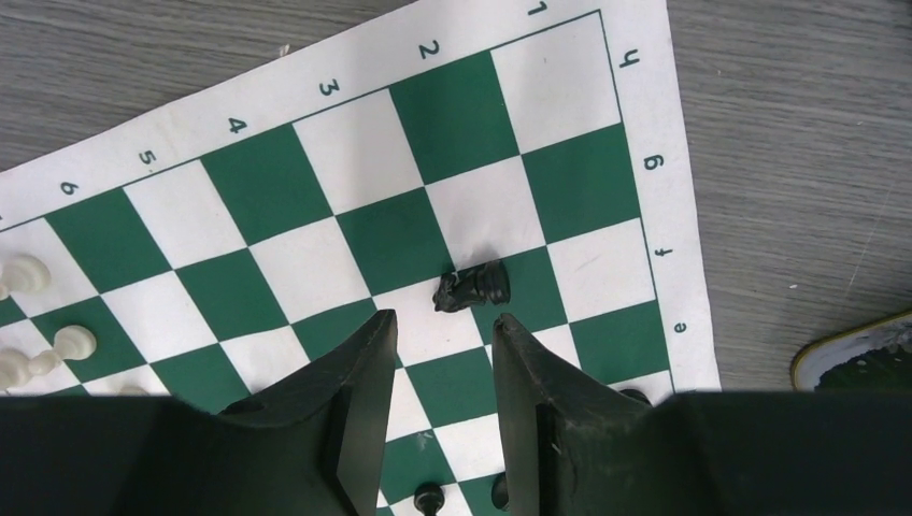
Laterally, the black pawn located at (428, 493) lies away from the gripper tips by 0.8 centimeters left.
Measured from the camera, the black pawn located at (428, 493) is 23.1 centimeters away.
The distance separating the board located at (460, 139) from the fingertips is 6.6 centimeters.
